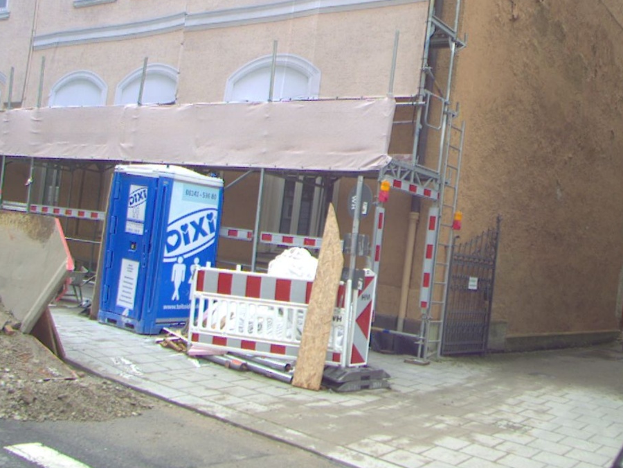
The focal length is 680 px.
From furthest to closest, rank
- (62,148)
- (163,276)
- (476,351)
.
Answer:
(62,148) → (476,351) → (163,276)

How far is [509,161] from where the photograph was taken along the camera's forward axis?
479 inches

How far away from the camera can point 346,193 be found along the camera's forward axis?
461 inches

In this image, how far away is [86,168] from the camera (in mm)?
14849

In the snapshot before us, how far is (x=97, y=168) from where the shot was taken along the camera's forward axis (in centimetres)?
1637

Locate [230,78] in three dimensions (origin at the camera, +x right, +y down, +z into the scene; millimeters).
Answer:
(-1314, -2507, 11761)

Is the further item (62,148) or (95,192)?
(95,192)

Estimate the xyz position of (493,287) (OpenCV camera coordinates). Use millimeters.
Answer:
(3154, 885, 11533)

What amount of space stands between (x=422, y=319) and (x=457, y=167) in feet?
7.65

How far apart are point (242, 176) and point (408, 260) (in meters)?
4.18

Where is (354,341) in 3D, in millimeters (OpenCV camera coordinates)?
(515, 1203, 7909)

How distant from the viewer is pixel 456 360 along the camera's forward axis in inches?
413

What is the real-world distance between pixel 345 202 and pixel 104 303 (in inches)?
163

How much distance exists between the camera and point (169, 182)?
9561 mm

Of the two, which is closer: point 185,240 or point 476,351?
point 185,240

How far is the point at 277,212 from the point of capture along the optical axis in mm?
12960

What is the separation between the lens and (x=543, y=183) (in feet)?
44.0

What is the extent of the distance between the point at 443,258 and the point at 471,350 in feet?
5.69

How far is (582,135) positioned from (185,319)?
9.87 meters

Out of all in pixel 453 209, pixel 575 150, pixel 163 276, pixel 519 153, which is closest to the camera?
pixel 163 276

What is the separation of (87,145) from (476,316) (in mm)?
7634

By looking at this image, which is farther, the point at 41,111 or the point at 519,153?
the point at 41,111

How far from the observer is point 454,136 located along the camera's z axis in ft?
34.8
